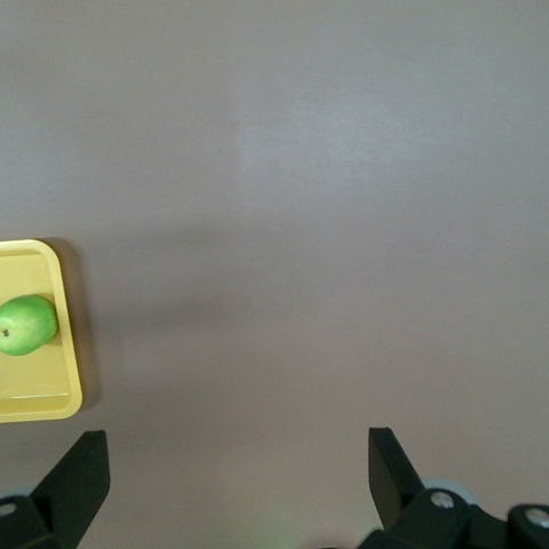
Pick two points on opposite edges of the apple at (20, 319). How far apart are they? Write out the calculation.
Physical size: about 7.3 cm
Edges: (10, 299), (34, 348)
Size in the image = sqrt((34 - 10)^2 + (348 - 299)^2) = 55 px
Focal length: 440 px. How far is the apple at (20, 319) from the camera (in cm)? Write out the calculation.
Distance from the camera = focal length * physical size / size in the image = 440 * 7.3 / 55 = 58.4 cm
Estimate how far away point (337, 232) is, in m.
0.614
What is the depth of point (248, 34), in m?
0.559
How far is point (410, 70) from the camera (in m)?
0.568
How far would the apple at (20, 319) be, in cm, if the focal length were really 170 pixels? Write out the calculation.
Distance from the camera = focal length * physical size / size in the image = 170 * 7.3 / 55 = 22.6 cm
